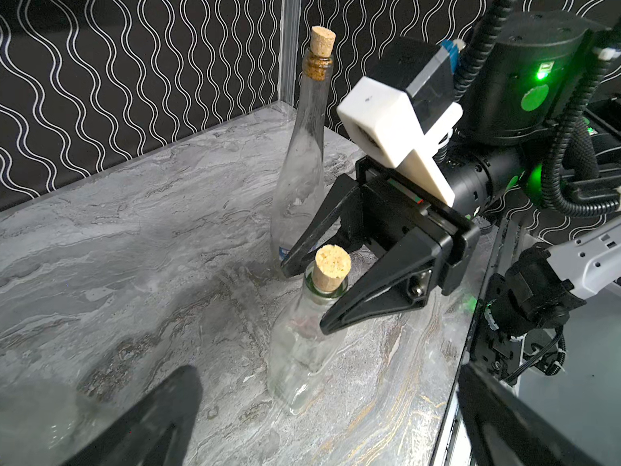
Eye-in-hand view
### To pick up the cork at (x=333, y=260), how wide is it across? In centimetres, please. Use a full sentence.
Width-wise, the cork at (x=333, y=260) comes in at 2.1 cm.

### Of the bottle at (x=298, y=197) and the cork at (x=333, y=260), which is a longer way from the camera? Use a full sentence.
Of the bottle at (x=298, y=197) and the cork at (x=333, y=260), the one farther from the camera is the bottle.

